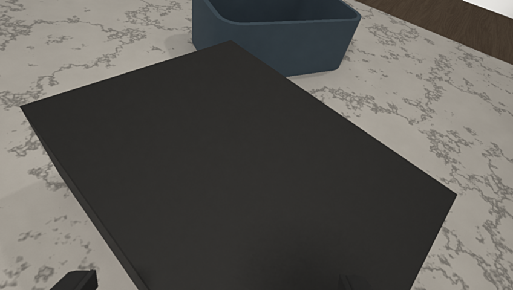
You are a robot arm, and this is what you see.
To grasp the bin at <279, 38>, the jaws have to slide right.
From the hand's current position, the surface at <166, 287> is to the left.
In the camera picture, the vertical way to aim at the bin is up.
